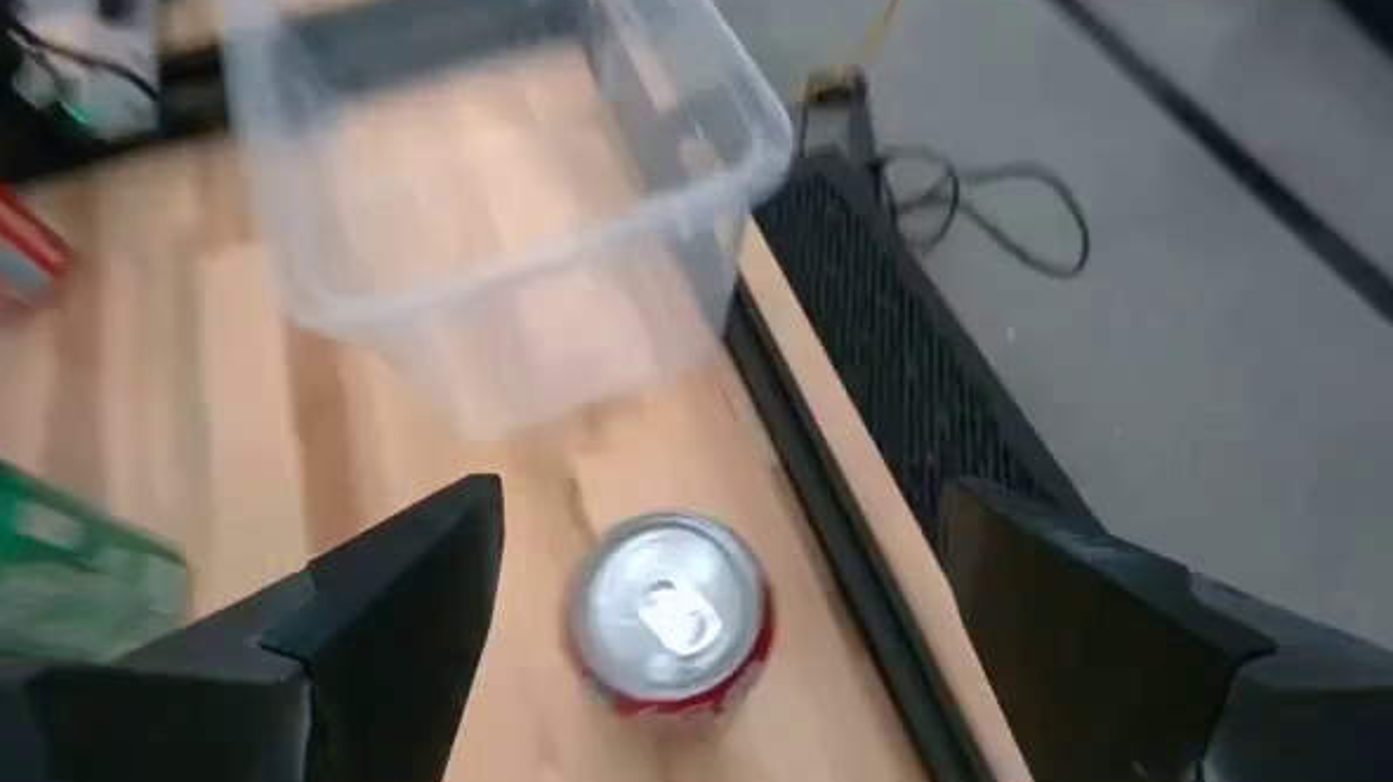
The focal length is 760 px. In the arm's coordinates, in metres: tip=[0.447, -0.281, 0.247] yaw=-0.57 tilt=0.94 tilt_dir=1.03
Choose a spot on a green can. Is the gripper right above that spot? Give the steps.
Green can: pixel (22, 578)
Spot straight below the gripper: (705, 677)
Gap right in the picture ~ -0.241 m
Gap up in the picture ~ 0.041 m
Picture right, in the arm's axes = (cos(yaw), sin(yaw)) = (cos(-0.57), sin(-0.57)) = (0.842, -0.540)
Picture up, in the arm's axes = (-sin(yaw), cos(yaw)) = (0.540, 0.842)
Move = gap right * picture right + gap up * picture up = -0.241 * (0.842, -0.540) + 0.041 * (0.540, 0.842) = (-0.181, 0.165) m
New position = tip + move = (0.447, -0.281) + (-0.181, 0.165) = (0.266, -0.116) m
Distance to move = sqrt((-0.181)**2 + 0.165**2) = 0.245 m
Lined up (within 0.02 m)? 0.245 >= 0.02, so no
